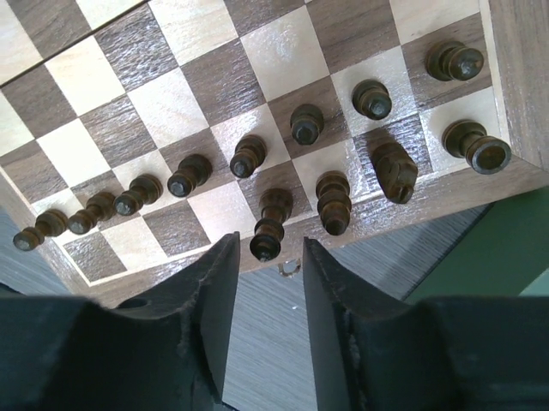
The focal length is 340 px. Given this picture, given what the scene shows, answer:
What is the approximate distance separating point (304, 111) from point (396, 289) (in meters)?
0.137

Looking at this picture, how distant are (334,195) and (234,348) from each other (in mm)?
177

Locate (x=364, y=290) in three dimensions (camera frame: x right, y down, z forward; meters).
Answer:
(0.023, 0.022, 0.086)

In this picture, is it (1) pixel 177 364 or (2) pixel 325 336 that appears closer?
(1) pixel 177 364

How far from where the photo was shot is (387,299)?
3.11 inches

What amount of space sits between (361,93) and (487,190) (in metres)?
0.079

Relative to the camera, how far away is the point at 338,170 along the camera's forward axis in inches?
6.43

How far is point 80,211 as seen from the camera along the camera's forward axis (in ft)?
0.550

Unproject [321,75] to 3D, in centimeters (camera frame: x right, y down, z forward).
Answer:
(2.0, -5.6, 14.6)

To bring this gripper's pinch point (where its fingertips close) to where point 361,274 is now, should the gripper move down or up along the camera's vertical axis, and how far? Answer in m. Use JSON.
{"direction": "down", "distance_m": 0.027}

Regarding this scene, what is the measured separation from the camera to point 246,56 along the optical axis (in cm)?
14.6

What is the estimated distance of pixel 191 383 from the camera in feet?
0.235

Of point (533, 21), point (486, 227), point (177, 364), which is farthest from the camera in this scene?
point (486, 227)

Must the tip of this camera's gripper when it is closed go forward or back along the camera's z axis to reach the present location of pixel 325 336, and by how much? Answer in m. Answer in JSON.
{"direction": "back", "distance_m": 0.064}

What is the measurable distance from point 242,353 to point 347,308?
219 mm

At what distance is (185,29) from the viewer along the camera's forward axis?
0.144 metres

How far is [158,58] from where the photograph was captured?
0.494 ft

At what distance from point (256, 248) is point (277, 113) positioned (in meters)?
0.064

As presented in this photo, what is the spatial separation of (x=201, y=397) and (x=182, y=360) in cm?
2.7

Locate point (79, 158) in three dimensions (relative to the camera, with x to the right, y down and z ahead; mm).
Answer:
(-105, -25, 177)

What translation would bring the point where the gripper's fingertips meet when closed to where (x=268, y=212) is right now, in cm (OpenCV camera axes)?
(-0.1, -1.4, 1.1)

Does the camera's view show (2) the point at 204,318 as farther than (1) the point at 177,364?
Yes

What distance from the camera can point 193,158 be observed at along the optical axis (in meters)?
0.164

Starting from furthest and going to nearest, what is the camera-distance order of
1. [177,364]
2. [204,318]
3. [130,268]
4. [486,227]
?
[130,268], [486,227], [204,318], [177,364]

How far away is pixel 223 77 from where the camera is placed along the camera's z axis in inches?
5.94

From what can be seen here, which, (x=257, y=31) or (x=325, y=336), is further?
(x=257, y=31)

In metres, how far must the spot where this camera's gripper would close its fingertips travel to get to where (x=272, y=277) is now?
0.084
